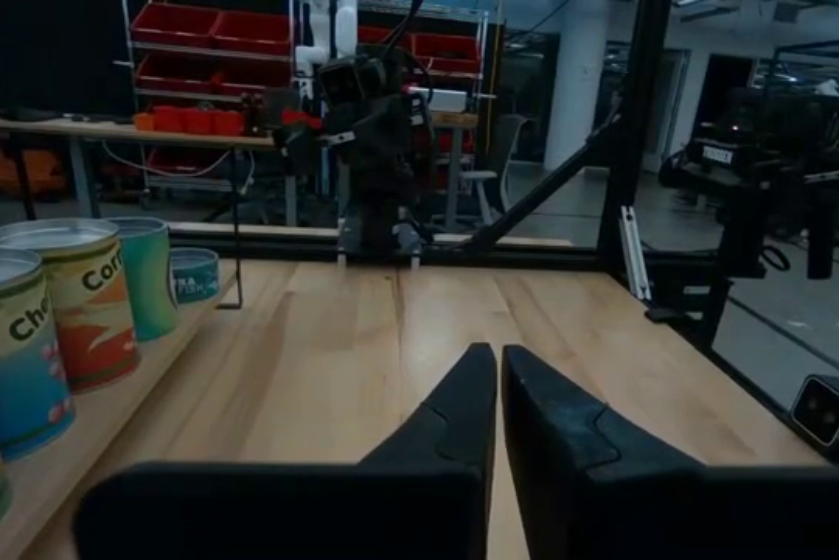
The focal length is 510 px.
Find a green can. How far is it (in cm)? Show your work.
Location: (143, 235)
Endpoints: (137, 218), (164, 333)
Size in the image = sqrt((164 - 137)^2 + (333 - 218)^2) = 118 px
True size: about 9.6 cm
Distance = focal length * true size / size in the image = 510 * 9.6 / 118 = 41.5 cm
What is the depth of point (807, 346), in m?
2.393
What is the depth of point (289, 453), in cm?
35.6
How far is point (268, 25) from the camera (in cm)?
361.6
